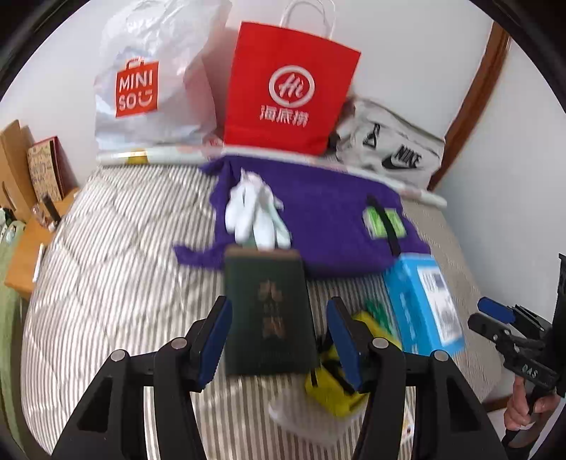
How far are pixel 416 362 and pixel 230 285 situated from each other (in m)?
0.15

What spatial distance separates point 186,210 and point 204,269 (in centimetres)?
10.4

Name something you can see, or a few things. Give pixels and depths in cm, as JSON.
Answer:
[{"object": "black handle", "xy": [384, 221], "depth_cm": 33.8}, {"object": "purple towel", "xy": [318, 226], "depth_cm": 32.8}, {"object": "red paper bag", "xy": [287, 88], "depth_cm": 32.5}, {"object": "dark green book", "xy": [269, 315], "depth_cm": 17.3}, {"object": "white plastic bag", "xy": [149, 81], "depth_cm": 22.0}, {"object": "striped bed", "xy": [117, 255], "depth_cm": 22.7}]

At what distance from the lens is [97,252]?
218mm

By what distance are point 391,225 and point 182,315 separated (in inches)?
13.47

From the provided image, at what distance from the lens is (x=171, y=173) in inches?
13.20

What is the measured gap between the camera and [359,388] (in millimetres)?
60

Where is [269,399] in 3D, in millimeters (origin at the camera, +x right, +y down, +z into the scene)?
(-10, 155, 180)

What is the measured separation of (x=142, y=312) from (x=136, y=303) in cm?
1.4

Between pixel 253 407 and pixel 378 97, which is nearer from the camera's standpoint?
pixel 253 407

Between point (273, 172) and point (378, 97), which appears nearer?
point (273, 172)

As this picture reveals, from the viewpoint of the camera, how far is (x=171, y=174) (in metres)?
0.33

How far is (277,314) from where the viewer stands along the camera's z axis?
17.5cm

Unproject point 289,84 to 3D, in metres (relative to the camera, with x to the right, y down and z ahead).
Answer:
(0.019, -0.294, 0.318)

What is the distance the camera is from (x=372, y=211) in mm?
346

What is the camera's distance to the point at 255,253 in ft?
0.68

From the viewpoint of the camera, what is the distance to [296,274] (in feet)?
0.67
